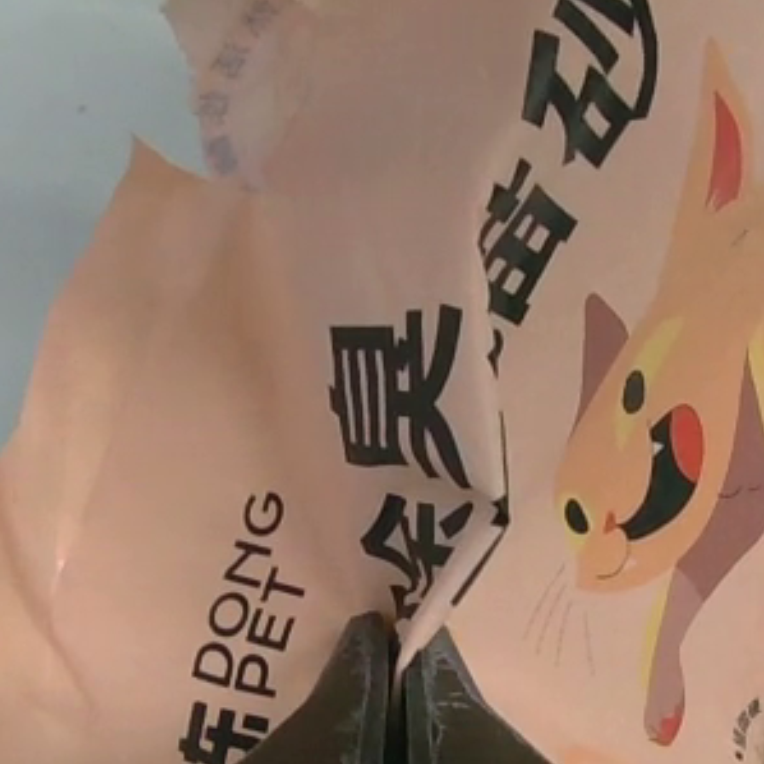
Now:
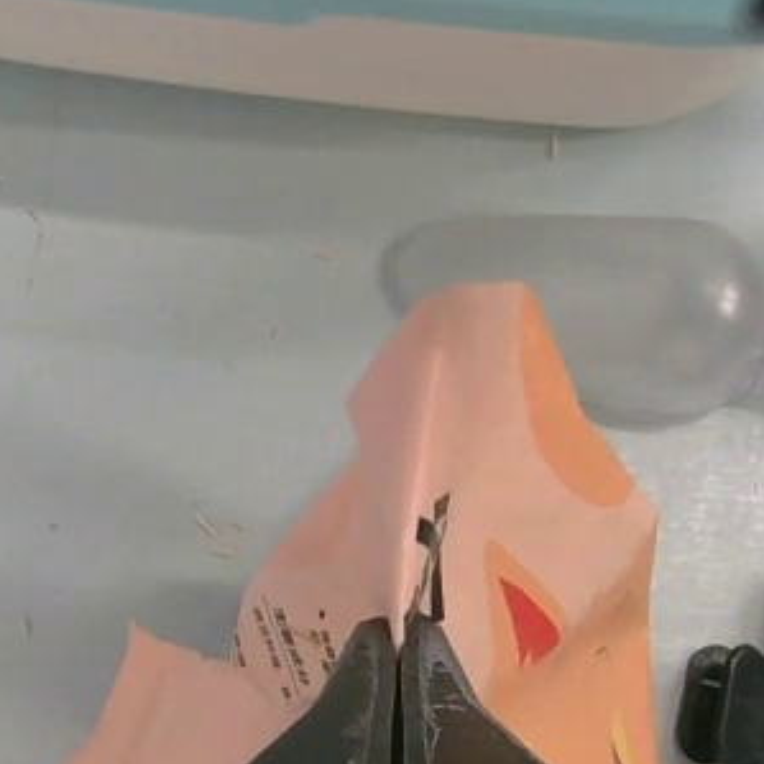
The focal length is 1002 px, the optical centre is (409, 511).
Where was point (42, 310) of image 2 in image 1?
out of view
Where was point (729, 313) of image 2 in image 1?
out of view
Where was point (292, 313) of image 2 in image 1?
out of view
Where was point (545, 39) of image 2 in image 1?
out of view
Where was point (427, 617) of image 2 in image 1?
moved
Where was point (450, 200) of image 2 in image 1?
out of view
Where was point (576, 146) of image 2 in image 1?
out of view
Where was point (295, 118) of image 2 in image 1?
out of view
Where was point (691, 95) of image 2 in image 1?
out of view
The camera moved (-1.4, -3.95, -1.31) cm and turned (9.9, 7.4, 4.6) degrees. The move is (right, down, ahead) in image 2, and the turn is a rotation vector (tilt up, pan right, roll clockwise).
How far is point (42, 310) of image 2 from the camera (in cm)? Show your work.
Same point in image 1: out of view, so can't triangulate
Estimated depth: about 33.0 cm
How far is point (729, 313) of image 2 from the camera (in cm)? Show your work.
Same point in image 1: out of view, so can't triangulate
Estimated depth: about 30.3 cm
